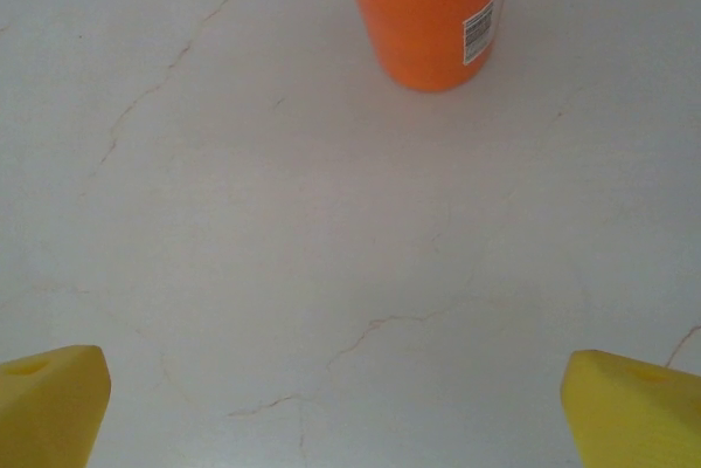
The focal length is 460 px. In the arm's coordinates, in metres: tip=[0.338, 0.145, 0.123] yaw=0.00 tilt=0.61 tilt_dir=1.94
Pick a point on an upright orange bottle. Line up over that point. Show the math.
Upright orange bottle: at (427, 1)
Where the gripper would land: (393, 308)
Error right in the picture ~ 0.019 m
Error up in the picture ~ 0.092 m
Picture right, in the arm's axes = (cos(yaw), sin(yaw)) = (cos(0.00), sin(0.00)) = (1.000, 0.000)
Picture up, in the arm's axes = (-sin(yaw), cos(yaw)) = (0.000, 1.000)
Move = error right * picture right + error up * picture up = 0.019 * (1.000, 0.000) + 0.092 * (0.000, 1.000) = (0.019, 0.092) m
New position = tip + move = (0.338, 0.145) + (0.019, 0.092) = (0.357, 0.237) m
Distance to move = sqrt(0.019**2 + 0.092**2) = 0.094 m
Lined up before moving (within 0.02 m)? 0.094 >= 0.02, so no
